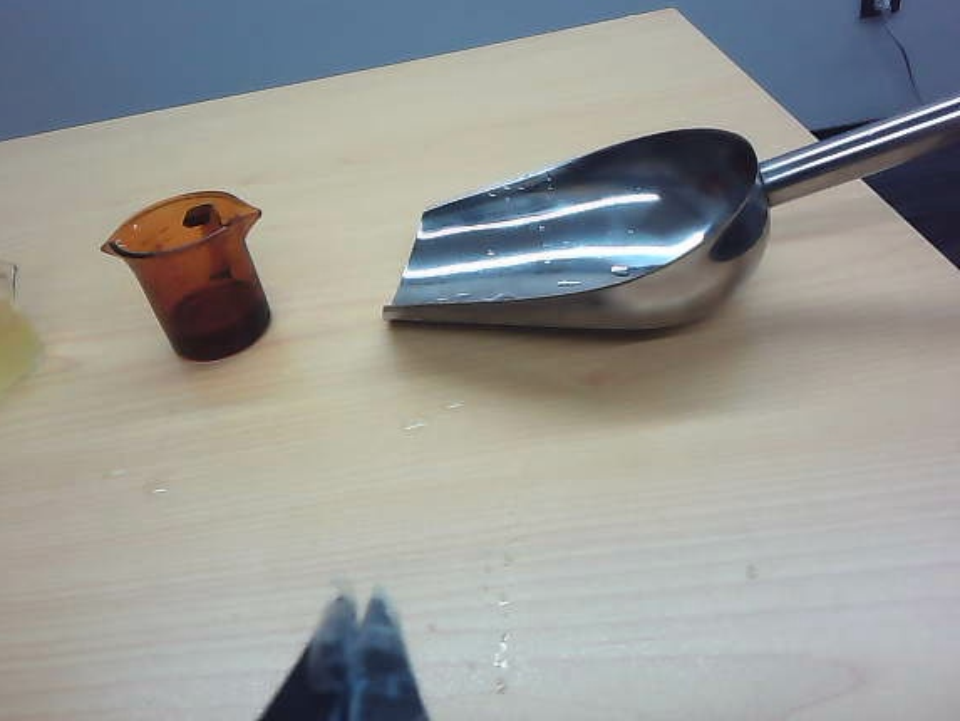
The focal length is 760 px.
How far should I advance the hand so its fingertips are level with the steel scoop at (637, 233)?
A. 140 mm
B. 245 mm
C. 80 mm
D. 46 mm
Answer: B
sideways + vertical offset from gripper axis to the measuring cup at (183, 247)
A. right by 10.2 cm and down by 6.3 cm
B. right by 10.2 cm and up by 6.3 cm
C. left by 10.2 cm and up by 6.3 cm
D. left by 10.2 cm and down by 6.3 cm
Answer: D
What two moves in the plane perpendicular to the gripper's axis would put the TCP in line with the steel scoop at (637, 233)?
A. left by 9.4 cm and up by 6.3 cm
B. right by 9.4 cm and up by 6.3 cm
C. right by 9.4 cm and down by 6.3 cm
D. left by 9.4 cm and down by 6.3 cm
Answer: C
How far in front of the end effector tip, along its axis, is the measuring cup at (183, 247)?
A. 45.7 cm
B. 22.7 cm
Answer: B
